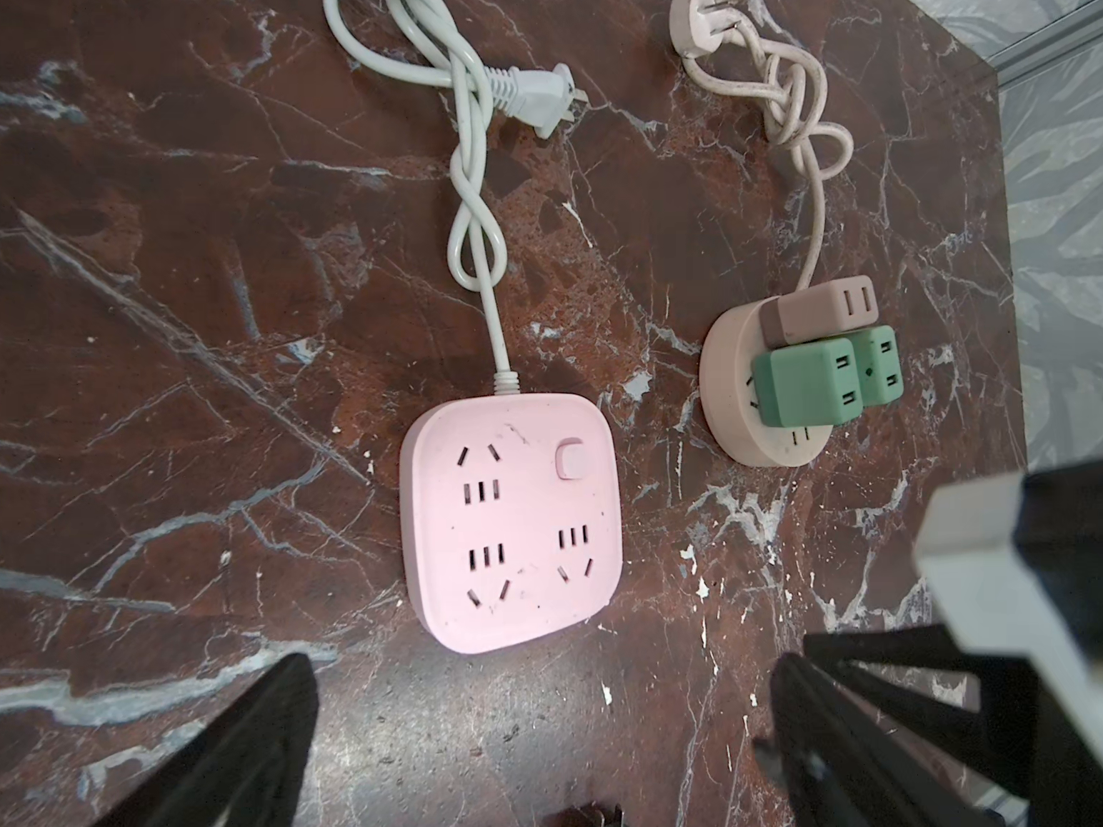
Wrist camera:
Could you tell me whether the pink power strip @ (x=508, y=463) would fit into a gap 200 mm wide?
yes

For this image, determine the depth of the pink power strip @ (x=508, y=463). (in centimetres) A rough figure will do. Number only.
21

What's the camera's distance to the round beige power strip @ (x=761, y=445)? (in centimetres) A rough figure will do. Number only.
28

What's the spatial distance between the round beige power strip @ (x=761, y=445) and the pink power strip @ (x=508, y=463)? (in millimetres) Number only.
163

